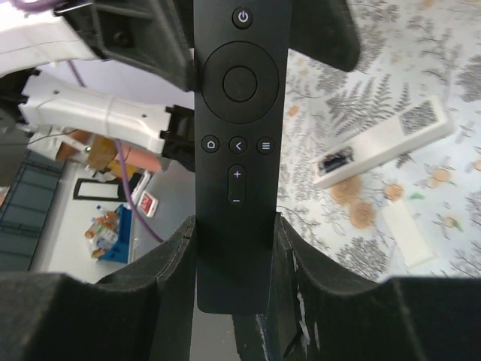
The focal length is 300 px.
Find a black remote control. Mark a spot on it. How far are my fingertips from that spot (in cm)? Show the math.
Where the fingertips would meet: at (238, 221), depth ≈ 14.9 cm
Black remote control: at (241, 37), depth ≈ 11.3 cm
Forward = object depth - fingertip depth = 11.3 - 14.9 = -3.6 cm
Right of the fingertips ≈ 0.2 cm
Down from the fingertips ≈ -7.5 cm
Straight-line distance = sqrt(forward^2 + right^2 + down^2) = sqrt((-3.6)^2 + 0.2^2 + (-7.5)^2) = 8.3 cm
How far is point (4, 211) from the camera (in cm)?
225.4
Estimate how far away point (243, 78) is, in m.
0.117
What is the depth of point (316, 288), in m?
0.062
